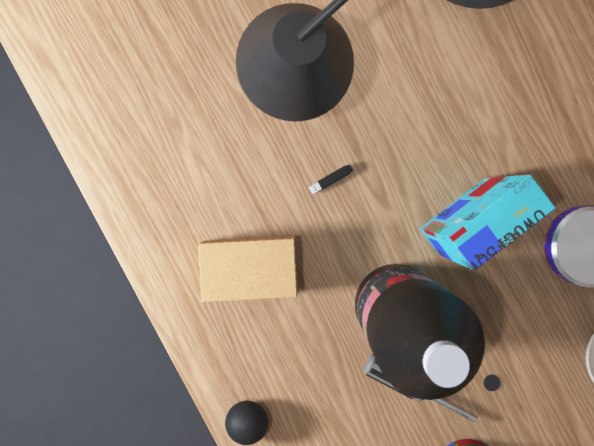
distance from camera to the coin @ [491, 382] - 865 mm
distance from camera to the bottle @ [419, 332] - 591 mm
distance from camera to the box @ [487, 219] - 685 mm
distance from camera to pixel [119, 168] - 860 mm
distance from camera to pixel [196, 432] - 1481 mm
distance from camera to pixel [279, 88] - 633 mm
